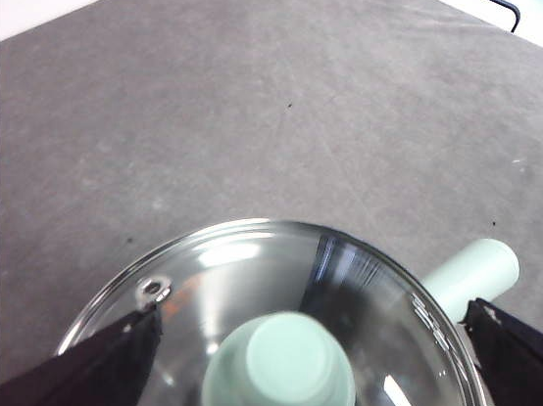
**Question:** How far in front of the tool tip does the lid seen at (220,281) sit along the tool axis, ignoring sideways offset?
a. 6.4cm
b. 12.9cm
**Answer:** a

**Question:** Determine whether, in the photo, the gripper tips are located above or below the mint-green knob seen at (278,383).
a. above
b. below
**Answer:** a

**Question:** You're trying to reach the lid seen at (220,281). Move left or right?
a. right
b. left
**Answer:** b

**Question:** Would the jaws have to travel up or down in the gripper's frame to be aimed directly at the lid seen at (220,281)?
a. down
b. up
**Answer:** a

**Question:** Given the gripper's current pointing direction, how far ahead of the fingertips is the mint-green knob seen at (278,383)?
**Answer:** 0.8cm.

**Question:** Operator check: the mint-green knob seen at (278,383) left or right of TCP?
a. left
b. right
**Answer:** a

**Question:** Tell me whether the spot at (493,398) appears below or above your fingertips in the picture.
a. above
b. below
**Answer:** b

